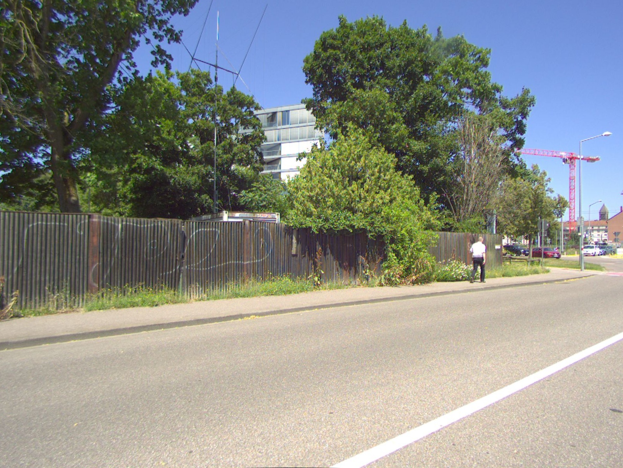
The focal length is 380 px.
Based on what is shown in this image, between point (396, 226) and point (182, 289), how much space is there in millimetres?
8875

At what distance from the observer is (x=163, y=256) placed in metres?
9.44

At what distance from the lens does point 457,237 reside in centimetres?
1830

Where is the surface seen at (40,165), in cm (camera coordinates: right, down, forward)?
(-1296, -316, 1779)

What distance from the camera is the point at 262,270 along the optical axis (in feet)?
37.4

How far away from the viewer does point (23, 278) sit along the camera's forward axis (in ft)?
25.2

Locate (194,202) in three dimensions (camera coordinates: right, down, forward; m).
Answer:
(-8.35, -2.18, 26.94)

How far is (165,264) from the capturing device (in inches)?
373

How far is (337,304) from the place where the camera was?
9619 mm

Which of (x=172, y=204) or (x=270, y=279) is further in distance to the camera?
(x=172, y=204)

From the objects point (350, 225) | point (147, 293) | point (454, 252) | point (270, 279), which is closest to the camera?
point (147, 293)

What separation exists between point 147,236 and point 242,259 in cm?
273

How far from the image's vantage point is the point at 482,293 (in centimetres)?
1192

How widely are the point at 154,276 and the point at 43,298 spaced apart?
2336mm

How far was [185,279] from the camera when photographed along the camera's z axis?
32.1 ft

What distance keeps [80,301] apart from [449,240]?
1495 cm

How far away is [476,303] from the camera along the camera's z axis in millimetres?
9895

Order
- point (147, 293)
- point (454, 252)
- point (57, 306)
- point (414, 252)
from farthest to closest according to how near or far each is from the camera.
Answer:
point (454, 252)
point (414, 252)
point (147, 293)
point (57, 306)

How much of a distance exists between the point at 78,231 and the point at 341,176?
12651 millimetres

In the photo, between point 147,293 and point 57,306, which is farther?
point 147,293

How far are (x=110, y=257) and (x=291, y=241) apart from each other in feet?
17.2

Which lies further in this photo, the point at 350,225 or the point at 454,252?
the point at 454,252

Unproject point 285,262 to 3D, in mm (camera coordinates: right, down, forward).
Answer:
(-798, 847, 11901)
